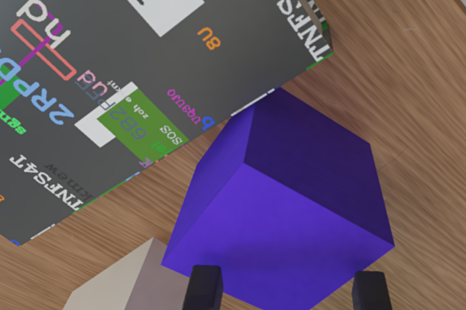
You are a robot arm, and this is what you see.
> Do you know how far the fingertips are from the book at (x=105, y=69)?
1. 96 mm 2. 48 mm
1
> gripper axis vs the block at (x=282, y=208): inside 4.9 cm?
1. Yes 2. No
1
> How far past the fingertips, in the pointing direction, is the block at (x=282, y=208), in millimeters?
7 mm.
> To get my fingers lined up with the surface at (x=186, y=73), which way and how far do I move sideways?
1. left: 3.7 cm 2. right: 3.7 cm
1
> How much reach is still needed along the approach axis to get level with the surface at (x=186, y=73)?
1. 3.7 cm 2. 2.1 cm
1
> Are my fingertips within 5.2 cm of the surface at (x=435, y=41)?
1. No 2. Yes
1
